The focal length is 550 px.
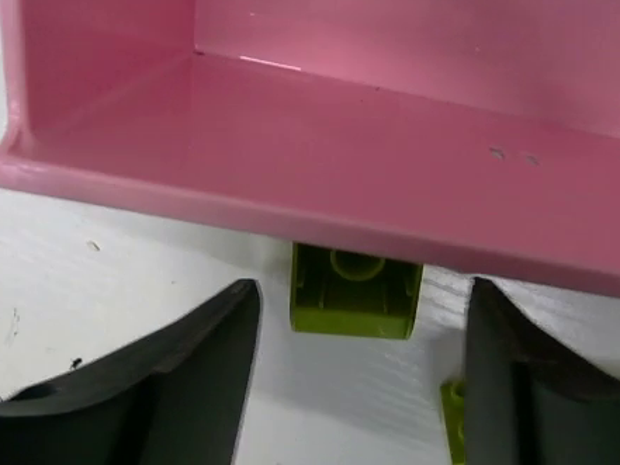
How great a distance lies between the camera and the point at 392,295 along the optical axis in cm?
13.7

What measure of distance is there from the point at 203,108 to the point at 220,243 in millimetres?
66

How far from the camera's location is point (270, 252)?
0.16 metres

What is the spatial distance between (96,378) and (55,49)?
4.9cm

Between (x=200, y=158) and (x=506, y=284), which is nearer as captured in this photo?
(x=200, y=158)

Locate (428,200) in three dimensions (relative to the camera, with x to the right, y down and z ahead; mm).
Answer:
(17, -5, 78)

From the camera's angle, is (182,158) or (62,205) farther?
(62,205)

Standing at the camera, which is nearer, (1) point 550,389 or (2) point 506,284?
(1) point 550,389

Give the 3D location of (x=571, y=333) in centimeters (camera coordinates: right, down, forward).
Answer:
(7.9, 3.1, 16.1)

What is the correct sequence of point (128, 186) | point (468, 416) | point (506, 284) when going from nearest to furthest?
1. point (128, 186)
2. point (468, 416)
3. point (506, 284)

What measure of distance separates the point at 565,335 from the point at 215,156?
0.13 meters

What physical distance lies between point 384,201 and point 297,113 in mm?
36

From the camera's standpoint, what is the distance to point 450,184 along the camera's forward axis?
85 mm

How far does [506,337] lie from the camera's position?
9.8cm

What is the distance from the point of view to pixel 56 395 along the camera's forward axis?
0.260 feet

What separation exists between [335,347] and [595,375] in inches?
3.85

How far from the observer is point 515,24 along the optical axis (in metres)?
0.12

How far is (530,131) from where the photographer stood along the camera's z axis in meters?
0.12

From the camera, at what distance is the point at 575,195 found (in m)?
0.09

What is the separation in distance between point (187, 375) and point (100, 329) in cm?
8.5

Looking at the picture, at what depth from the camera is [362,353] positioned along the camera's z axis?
0.17m

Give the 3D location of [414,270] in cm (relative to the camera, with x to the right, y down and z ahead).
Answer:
(2.5, 0.9, 13.2)

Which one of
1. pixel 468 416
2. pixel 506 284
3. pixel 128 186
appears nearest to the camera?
pixel 128 186
